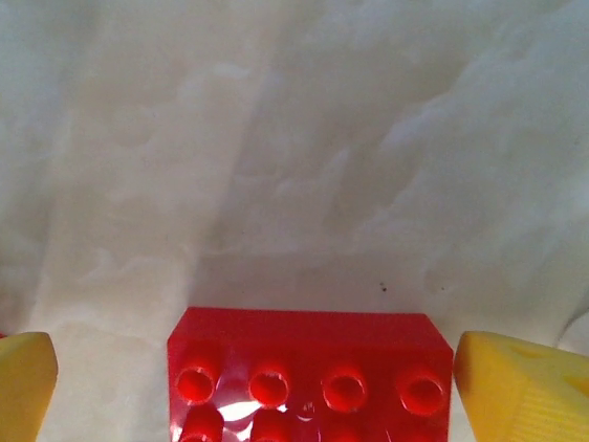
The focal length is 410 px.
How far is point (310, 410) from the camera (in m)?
0.09
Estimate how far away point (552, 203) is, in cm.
9.9
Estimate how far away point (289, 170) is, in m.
0.10
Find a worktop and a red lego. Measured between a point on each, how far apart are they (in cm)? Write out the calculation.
Worktop: pixel (233, 98), depth ≈ 10.4 cm
Red lego: pixel (306, 355), depth ≈ 9.2 cm
Gap in the image plane ≈ 6.2 cm
Depth gap = 10.4 − 9.2 = 1.2 cm
Distance = √(gap in the image plane² + depth gap²) = √(6.2² + 1.2²) = 6.3 cm
